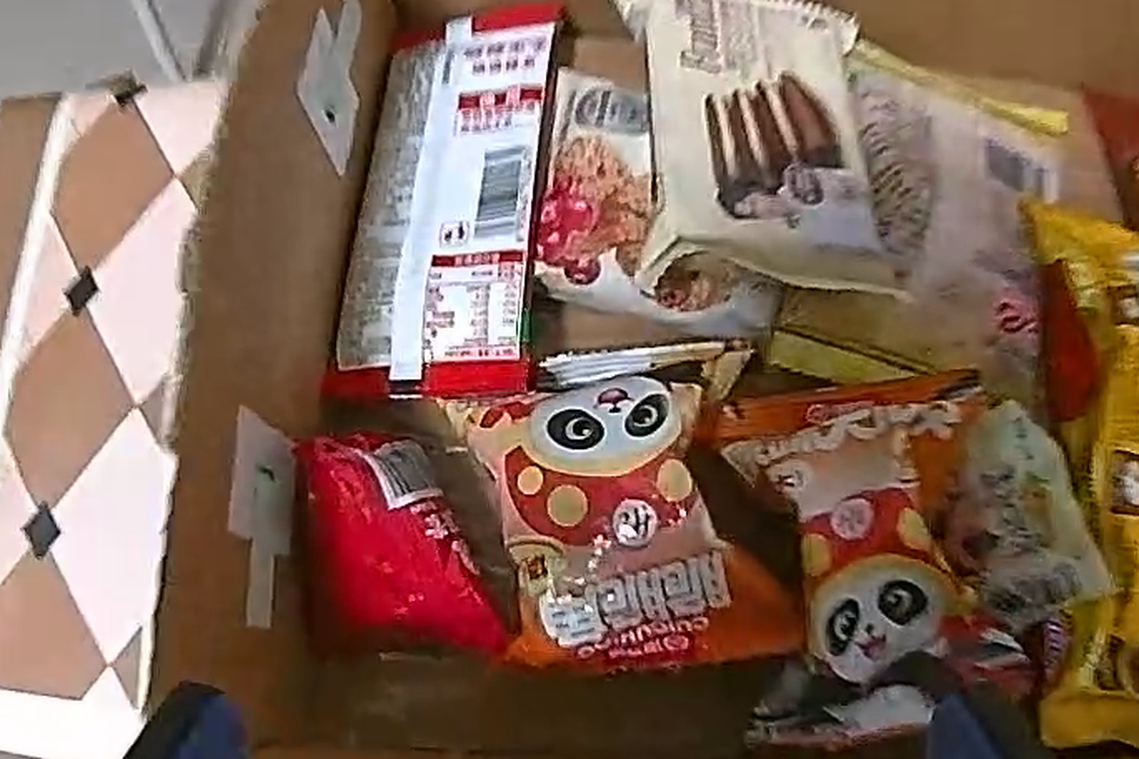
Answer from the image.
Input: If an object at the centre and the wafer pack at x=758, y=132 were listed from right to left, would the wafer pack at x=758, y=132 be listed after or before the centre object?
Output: before
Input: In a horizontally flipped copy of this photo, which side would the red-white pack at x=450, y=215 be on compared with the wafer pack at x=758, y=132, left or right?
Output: right
